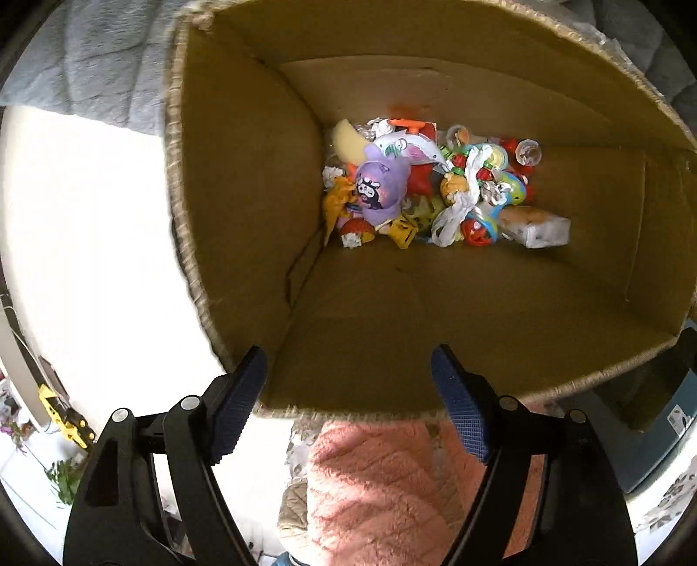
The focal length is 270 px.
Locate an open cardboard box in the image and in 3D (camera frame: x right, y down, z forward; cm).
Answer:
(244,174), at (-5.4, -5.5, 12.0)

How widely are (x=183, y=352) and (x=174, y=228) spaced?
67.0 centimetres

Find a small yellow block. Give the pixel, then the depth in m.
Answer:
[403, 231], 0.375 m

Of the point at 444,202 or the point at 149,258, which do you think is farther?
the point at 149,258

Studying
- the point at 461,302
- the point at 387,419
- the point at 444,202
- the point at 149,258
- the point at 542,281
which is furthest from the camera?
the point at 149,258

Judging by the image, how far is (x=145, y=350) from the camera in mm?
600

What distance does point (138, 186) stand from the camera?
1.394ft

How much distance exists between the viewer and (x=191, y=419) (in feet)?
0.202

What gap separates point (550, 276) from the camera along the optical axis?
0.272 m

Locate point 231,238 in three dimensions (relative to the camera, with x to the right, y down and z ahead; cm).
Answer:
(-5.4, -2.0, 11.0)

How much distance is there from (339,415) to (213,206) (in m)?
0.108

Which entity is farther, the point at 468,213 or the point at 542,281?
the point at 468,213

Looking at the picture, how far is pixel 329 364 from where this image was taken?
15.2 cm

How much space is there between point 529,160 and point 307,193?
1.197 ft

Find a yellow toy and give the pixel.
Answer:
[65,418]

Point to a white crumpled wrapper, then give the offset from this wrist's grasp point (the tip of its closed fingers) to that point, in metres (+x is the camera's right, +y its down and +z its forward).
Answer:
(453,213), offset (0.149, -0.135, 0.230)

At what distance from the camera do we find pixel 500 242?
374mm

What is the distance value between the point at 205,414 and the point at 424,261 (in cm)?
29.8

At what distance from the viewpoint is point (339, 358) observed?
0.156 meters

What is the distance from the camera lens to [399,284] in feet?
0.861

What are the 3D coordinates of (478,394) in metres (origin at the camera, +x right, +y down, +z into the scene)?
(0.043, 0.037, 0.077)
